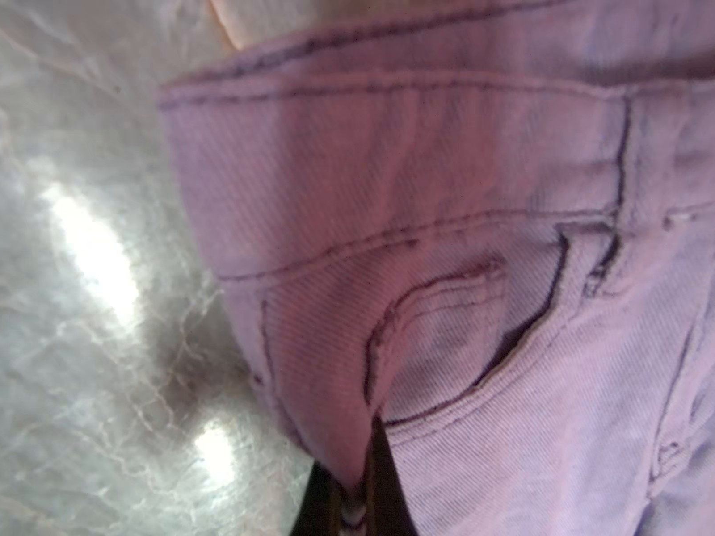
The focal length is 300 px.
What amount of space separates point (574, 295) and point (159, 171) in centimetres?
12.3

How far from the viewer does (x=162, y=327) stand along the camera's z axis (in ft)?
0.230

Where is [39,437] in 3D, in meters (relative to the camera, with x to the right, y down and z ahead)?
(-0.074, 0.037, 0.068)

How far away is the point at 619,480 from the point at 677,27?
6.76 inches

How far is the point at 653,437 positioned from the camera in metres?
0.139

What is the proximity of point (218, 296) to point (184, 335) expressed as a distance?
0.040ft

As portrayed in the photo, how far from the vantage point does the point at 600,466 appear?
0.457 feet

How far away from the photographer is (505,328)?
0.100 metres

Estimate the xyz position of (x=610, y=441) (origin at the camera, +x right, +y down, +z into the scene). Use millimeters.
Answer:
(111, 71, 135)

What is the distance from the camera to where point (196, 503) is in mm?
87

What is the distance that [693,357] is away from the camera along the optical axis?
0.425ft

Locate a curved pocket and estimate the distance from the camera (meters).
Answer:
(481,352), 0.099 meters

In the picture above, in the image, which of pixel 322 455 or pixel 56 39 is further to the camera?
pixel 322 455

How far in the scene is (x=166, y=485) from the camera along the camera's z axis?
0.271 feet

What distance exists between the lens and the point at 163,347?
0.071 metres

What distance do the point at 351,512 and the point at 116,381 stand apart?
0.064m

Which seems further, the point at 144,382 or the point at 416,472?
the point at 416,472
